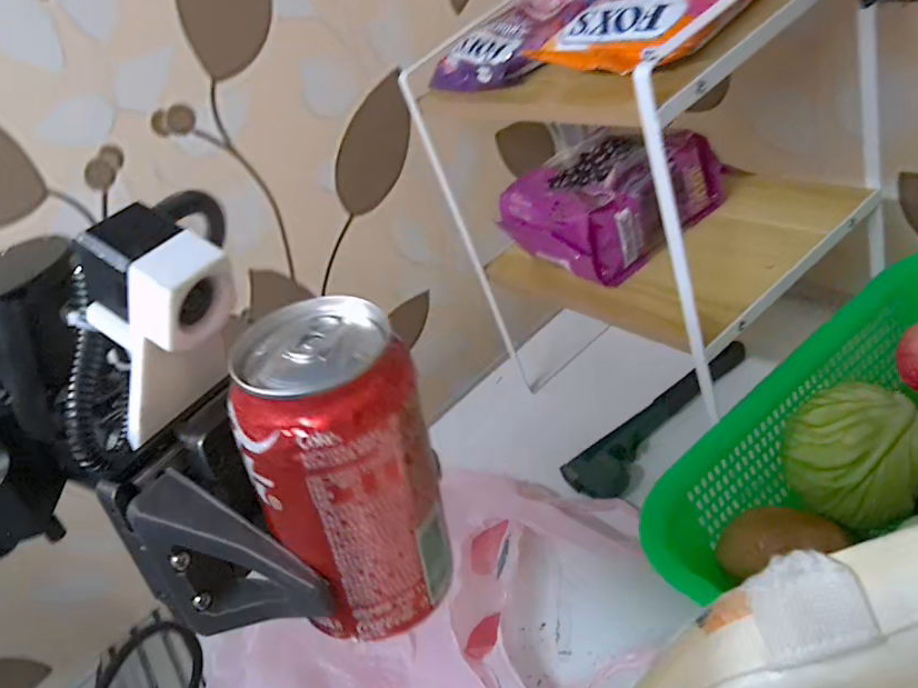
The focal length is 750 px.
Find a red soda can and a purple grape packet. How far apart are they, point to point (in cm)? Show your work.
Red soda can: at (325, 376), depth ≈ 23.2 cm
Purple grape packet: at (488, 61), depth ≈ 59.1 cm
Gap across the image ≈ 26.7 cm
Depth gap = 59.1 - 23.2 = 35.9 cm
Distance = √(gap across the image² + depth gap²) = √(26.7² + 35.9²) = 44.7 cm
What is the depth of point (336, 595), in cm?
26.7
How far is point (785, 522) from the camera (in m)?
0.53
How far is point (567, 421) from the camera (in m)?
0.80
